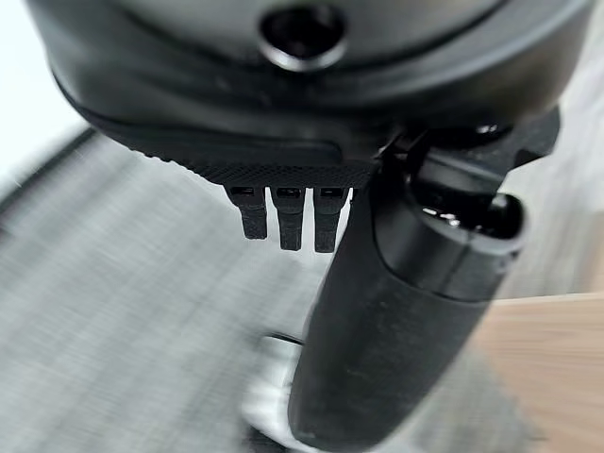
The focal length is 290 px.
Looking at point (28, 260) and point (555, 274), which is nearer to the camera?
point (28, 260)

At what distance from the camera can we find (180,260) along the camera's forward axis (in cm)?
57.8

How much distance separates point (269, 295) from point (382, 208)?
1.881 feet

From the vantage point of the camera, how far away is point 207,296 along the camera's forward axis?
578mm

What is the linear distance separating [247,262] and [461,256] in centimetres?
58.3

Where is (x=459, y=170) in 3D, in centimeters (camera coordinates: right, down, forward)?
(3.1, -1.5, 6.3)

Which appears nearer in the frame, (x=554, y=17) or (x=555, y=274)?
(x=554, y=17)

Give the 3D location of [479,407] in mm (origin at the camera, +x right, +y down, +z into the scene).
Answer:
(395, 406, 692)

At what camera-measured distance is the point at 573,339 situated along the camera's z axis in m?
0.464

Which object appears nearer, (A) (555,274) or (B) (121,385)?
(B) (121,385)

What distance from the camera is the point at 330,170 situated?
74 millimetres

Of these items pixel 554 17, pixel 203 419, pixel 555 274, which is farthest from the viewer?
pixel 555 274

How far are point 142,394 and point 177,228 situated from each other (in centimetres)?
31.0

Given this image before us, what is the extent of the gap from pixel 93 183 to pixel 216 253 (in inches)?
10.62

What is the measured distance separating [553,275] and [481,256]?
1047mm

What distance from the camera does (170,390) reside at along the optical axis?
0.534 m

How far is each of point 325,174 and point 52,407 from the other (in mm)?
670

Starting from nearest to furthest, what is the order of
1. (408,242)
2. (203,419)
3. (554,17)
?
(554,17) < (408,242) < (203,419)

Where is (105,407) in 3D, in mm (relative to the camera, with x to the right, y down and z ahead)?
(-366, 294, 499)

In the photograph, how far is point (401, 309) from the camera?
0.071 meters

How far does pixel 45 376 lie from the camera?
1.584ft

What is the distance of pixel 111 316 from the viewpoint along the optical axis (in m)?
0.528

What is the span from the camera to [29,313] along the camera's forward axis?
49.4 centimetres
